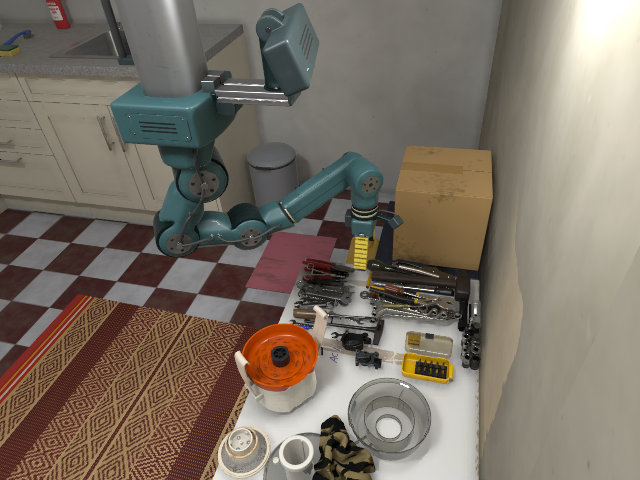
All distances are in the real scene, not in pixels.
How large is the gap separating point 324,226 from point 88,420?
4.514ft

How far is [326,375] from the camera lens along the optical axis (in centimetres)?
130.5

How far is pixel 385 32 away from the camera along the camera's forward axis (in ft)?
7.040

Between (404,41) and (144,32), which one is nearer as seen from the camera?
(144,32)

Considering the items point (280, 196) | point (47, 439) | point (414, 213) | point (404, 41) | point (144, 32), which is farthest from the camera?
point (280, 196)

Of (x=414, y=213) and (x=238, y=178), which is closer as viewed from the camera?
(x=414, y=213)

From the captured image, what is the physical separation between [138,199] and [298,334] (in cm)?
151.1

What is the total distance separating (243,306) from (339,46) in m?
1.302

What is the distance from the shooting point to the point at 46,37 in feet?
7.645

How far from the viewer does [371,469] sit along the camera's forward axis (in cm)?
108.3

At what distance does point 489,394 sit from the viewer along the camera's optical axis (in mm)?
1074

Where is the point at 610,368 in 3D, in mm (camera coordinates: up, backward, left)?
(-114, -418, -259)

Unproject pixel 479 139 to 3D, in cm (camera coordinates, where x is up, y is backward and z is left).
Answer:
(50.4, -235.1, -80.0)

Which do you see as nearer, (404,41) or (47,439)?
(47,439)

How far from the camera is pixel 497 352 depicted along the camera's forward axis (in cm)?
103.0

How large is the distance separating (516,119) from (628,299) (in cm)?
86.6

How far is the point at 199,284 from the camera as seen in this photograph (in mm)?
2203

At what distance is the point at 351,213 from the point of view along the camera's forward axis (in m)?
1.124

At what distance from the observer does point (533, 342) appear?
0.707 m

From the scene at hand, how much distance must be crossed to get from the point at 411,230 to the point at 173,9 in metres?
1.020

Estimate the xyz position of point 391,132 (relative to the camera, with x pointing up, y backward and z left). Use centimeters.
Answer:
(56.1, -244.9, -37.3)

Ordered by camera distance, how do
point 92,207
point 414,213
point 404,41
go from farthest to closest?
point 92,207, point 404,41, point 414,213

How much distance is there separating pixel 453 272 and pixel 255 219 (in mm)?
808
